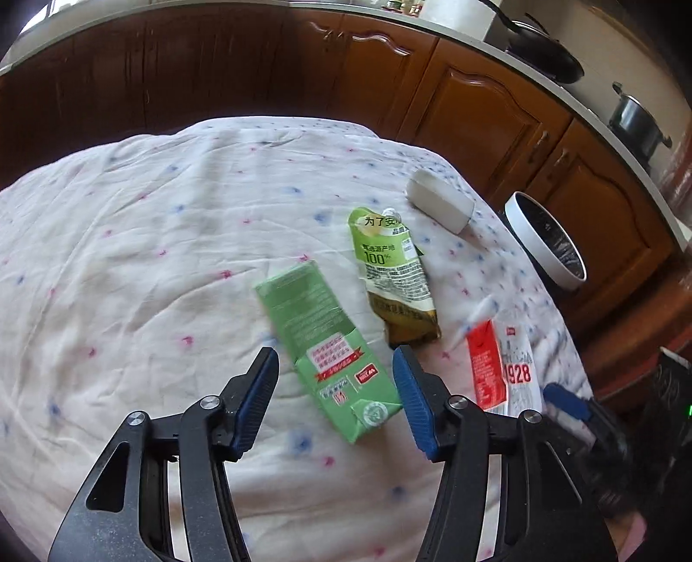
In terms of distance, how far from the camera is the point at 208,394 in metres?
0.13

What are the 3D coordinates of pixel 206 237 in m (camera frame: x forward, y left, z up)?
(0.186, 0.096, 0.036)

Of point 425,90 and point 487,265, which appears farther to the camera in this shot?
point 425,90

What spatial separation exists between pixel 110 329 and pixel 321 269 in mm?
156

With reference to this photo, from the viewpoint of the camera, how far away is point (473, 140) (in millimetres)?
613

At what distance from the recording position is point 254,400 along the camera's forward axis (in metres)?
0.08

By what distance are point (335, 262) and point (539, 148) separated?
0.68 m

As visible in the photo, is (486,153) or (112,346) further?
(486,153)

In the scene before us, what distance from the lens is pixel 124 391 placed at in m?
0.11

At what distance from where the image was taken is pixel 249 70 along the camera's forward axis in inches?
39.81

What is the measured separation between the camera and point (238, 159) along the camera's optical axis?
0.25 metres

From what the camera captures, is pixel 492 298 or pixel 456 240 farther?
pixel 456 240

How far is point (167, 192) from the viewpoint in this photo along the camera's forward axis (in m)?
0.20

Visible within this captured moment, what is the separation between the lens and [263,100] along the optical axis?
122.6 centimetres

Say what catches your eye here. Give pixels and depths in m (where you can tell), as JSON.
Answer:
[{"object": "green carton", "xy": [326, 349]}, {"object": "crumpled pouch", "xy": [395, 276], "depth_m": 0.177}, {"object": "cloth", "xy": [129, 259], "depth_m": 0.156}]

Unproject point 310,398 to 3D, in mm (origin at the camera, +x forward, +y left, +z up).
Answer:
(142, 13, -65)

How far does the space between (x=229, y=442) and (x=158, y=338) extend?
0.10 m

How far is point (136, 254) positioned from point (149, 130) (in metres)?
1.32
